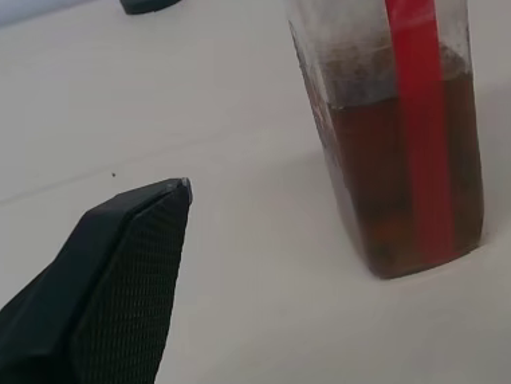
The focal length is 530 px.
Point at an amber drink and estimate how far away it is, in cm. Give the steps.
Pixel: (360, 159)
Edge pixels: (296, 52), (468, 34)
Apparent size = sqrt((468 - 296)^2 + (52 - 34)^2) = 173 px
True size ≈ 4.7 cm
Depth = focal length * true size / apparent size = 530 * 4.7 / 173 = 14.4 cm
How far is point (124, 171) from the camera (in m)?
0.273
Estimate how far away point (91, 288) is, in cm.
6.3
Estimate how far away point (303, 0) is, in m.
0.131
